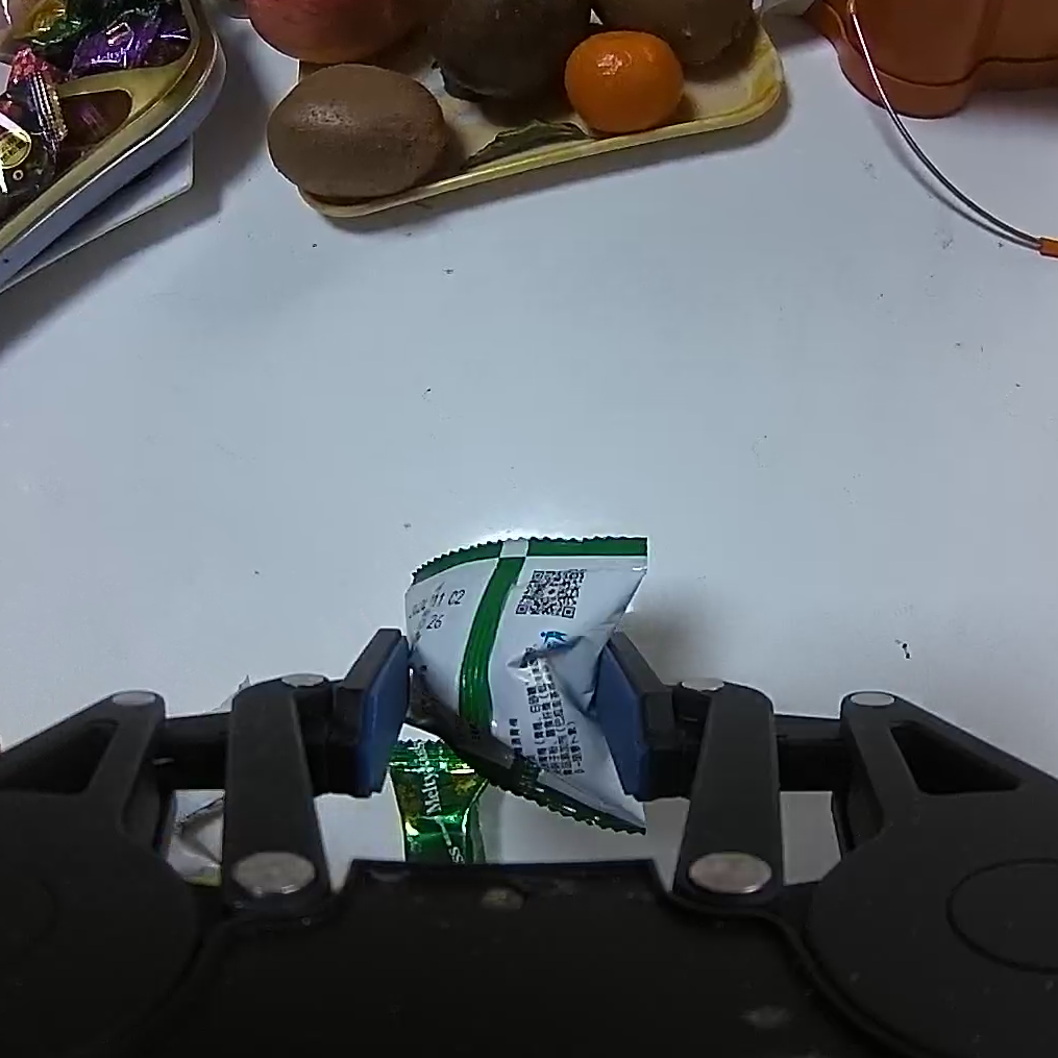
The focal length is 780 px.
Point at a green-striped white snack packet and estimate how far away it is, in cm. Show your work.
Location: (509, 621)
Opposite edges: (524, 794), (526, 540)
Apparent size = √((526 − 524)² + (794 − 540)²) = 254 px
True size ≈ 4.6 cm
Distance from the camera = focal length × true size ÷ apparent size = 780 × 4.6 ÷ 254 = 14.1 cm
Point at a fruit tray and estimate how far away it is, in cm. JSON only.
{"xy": [735, 90], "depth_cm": 25.8}
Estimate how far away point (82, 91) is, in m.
0.265
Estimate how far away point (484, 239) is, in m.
0.267
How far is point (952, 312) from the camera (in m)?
0.221
